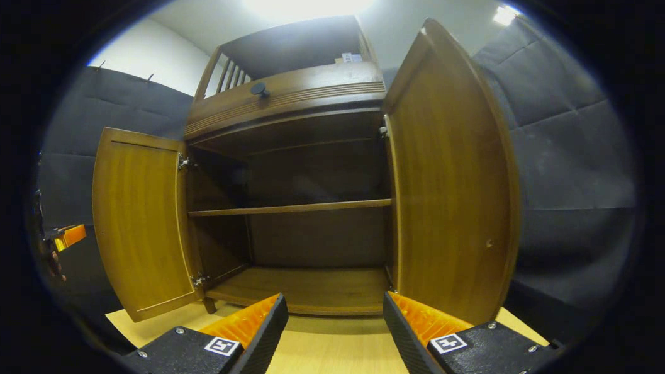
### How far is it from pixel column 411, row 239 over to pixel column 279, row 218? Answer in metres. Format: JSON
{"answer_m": 0.587}

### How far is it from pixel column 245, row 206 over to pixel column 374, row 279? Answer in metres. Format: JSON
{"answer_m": 0.601}

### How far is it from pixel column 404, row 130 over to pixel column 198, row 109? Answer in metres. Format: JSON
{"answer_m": 0.581}

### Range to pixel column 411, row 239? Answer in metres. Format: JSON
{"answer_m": 0.333}

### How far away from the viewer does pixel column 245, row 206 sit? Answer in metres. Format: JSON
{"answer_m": 0.786}

